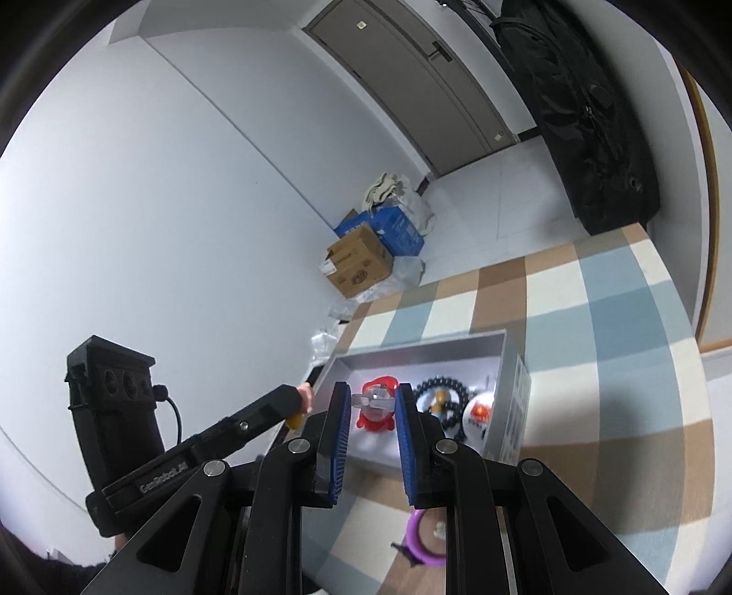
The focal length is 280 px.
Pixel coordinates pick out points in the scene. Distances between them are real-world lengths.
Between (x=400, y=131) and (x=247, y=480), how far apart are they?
104.19 inches

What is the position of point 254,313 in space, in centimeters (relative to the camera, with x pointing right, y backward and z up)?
(-48.0, -106.5, 2.2)

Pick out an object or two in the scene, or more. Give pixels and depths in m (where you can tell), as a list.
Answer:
- bead bracelet (445, 397)
- small clear clip (377, 400)
- box (412, 353): 0.227 m

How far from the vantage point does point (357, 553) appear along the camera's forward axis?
16.9 centimetres

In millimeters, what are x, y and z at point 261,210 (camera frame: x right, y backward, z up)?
(-512, -1146, 494)

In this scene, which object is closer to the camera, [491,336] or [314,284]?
[491,336]

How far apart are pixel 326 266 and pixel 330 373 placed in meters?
1.011

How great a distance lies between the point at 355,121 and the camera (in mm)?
1783

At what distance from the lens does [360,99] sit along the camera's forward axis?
189.6 cm

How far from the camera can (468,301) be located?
1.029 feet

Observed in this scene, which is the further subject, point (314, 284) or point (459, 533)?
point (314, 284)

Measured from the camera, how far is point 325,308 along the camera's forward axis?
1328mm

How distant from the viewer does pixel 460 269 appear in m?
1.139

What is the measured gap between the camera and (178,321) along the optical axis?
2.750 ft

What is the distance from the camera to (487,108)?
164.4 cm

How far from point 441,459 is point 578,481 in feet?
0.419

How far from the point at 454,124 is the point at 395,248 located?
1.487m

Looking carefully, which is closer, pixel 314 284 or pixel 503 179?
pixel 314 284
